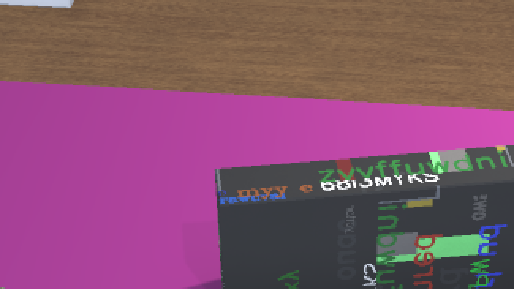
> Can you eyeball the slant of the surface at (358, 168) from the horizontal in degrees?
0
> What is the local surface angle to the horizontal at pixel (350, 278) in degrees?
90
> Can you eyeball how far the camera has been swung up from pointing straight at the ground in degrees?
54
